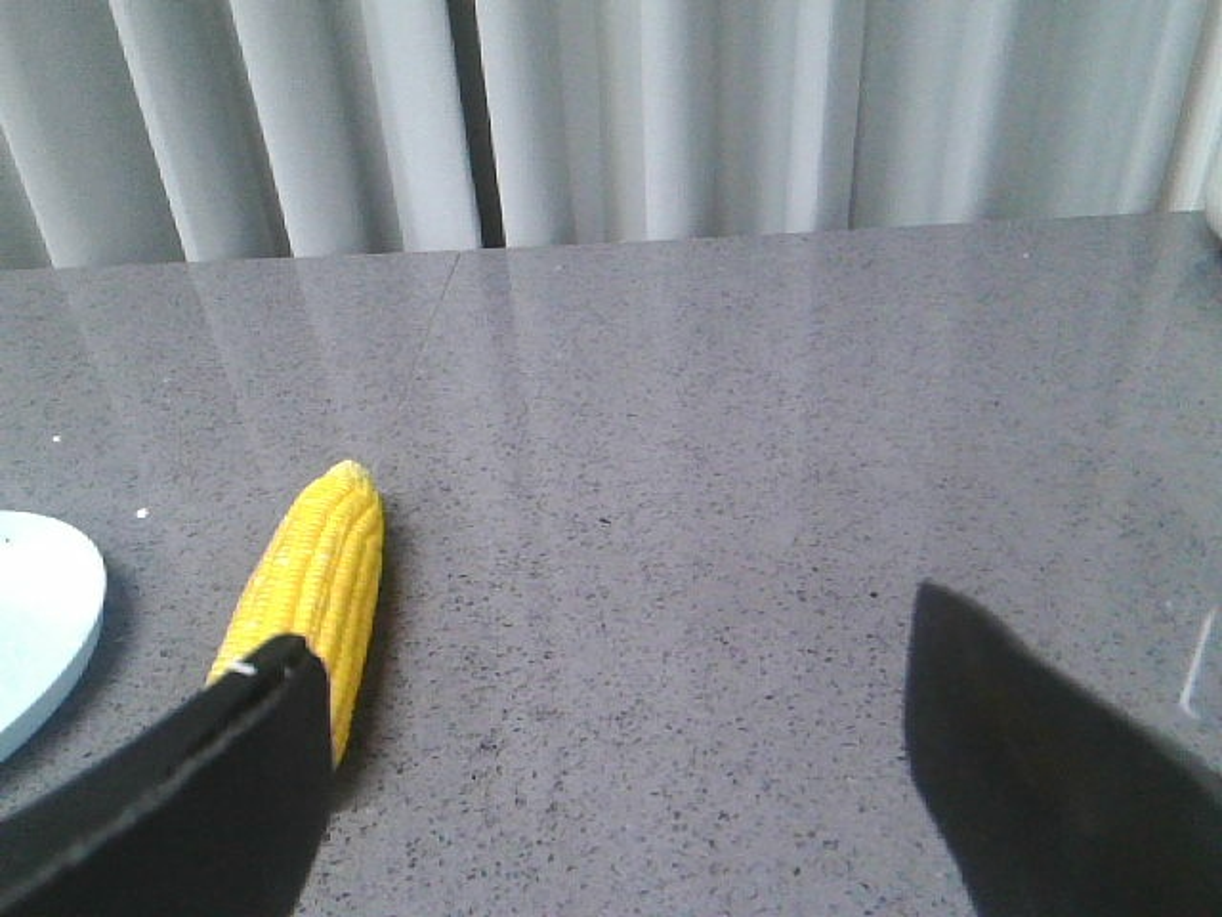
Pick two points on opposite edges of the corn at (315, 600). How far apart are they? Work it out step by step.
Physical size ≈ 4.8 cm
Opposite edges: (253, 575), (372, 623)
Size in pixels = √((372 - 253)² + (623 - 575)²) = 128 px
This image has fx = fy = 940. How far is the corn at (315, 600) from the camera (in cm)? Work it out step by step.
Depth = focal length · physical size / size in pixels = 940 · 4.8 / 128 = 35.2 cm
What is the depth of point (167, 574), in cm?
43.1
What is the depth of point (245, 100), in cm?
73.1
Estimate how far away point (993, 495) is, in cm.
44.3
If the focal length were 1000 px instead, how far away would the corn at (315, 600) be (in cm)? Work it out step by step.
Depth = focal length · physical size / size in pixels = 1000 · 4.8 / 128 = 37.5 cm
